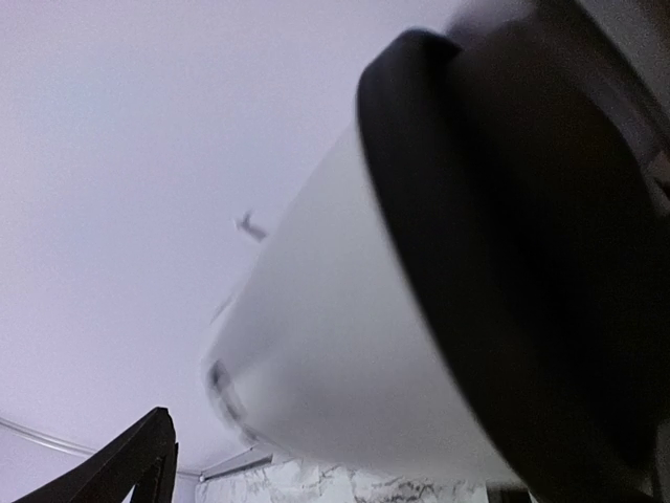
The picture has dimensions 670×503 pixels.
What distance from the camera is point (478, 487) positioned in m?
0.10

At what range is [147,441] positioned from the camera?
0.08m

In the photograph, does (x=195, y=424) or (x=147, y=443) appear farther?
(x=195, y=424)

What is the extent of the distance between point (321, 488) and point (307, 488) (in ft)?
0.08

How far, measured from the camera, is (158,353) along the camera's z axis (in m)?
0.21

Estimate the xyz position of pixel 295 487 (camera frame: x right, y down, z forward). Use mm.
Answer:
(-24, 183, 237)

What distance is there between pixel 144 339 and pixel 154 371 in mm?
55

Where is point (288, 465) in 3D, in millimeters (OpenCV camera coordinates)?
(-31, 179, 262)

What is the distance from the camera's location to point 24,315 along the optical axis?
0.578 feet

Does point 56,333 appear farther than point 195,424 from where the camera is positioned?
No

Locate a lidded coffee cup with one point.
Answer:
[314, 356]

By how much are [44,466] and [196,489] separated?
48.9 centimetres

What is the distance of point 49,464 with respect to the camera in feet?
2.33

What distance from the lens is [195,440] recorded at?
441 mm

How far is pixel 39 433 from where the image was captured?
2.432 feet

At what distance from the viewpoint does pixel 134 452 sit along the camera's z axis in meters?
0.07
